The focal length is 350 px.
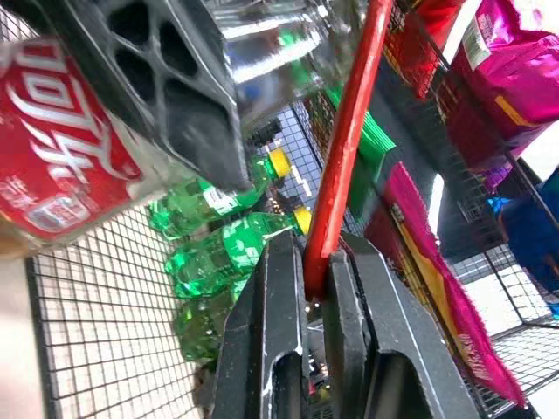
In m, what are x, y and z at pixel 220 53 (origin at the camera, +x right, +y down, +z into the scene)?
(-0.012, -0.032, 0.072)

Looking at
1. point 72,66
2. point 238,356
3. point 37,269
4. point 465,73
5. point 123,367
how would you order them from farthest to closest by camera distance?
point 465,73, point 123,367, point 37,269, point 72,66, point 238,356

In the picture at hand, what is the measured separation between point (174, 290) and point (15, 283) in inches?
7.64

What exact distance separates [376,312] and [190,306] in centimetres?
28.9

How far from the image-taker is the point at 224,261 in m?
0.342

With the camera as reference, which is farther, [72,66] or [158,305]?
[158,305]

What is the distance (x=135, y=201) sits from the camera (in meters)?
0.105

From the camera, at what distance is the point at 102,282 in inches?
9.40

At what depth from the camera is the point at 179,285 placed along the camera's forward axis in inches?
13.89

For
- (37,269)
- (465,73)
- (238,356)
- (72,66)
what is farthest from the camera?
(465,73)

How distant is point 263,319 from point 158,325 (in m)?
0.264

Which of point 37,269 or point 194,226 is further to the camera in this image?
point 194,226

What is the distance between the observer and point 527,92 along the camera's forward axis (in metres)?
0.260

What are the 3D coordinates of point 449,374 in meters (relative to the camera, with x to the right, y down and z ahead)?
(0.028, 0.027, 0.056)

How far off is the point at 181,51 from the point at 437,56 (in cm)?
34.1

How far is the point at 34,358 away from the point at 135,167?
13.3 cm

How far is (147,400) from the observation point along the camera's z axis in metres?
0.235

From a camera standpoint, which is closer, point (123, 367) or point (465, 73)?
point (123, 367)

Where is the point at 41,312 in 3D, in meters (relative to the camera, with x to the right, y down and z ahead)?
(-0.123, 0.055, 0.177)

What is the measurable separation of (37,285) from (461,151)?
38.5 cm

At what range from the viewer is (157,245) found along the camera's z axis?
1.187 ft

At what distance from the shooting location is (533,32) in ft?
0.846

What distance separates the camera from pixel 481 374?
20.0 centimetres
